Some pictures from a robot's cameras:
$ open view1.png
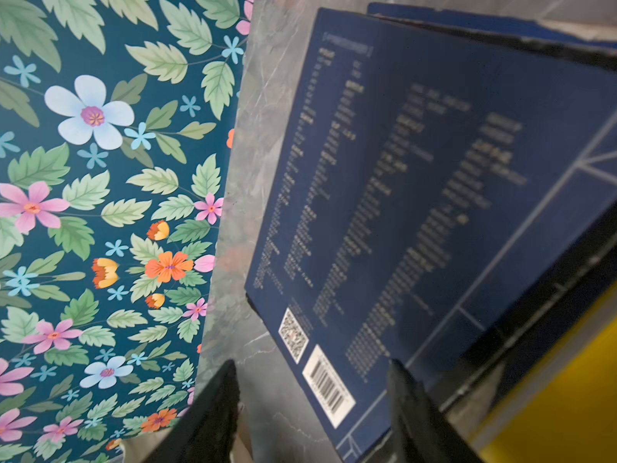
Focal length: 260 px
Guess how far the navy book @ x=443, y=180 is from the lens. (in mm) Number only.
96
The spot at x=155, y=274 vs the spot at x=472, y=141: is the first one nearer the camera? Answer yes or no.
no
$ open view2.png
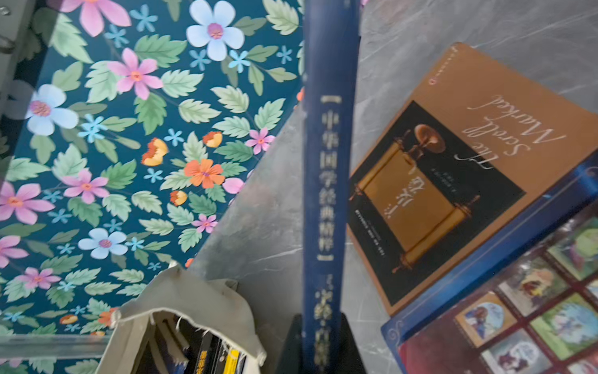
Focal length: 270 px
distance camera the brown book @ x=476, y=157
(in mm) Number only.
218
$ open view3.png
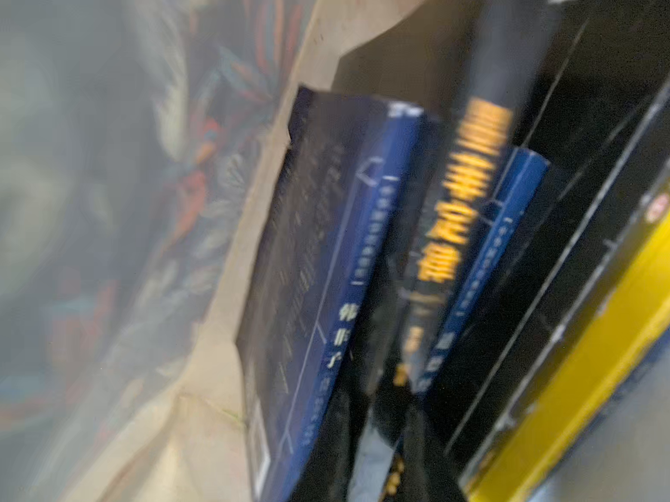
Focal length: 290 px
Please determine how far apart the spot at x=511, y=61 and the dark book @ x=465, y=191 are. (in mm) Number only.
24
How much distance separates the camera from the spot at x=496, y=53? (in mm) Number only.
51
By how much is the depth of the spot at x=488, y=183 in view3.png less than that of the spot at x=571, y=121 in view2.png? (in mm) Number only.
123
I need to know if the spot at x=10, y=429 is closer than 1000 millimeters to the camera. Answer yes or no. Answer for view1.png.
yes
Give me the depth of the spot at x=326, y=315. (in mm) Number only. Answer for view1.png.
148
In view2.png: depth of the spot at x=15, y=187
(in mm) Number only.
499
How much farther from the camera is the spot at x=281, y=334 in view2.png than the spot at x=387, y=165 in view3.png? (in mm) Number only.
301
